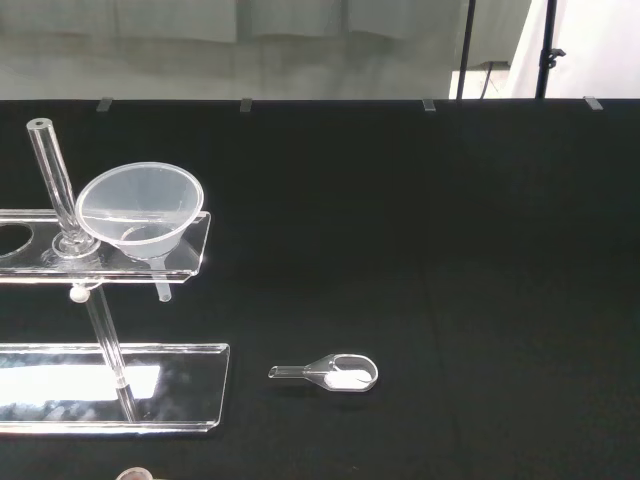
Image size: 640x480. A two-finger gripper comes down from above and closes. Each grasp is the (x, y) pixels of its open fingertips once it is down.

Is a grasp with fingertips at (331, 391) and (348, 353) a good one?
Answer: Yes

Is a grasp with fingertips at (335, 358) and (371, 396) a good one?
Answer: Yes

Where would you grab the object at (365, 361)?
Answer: [[342, 395], [349, 348]]

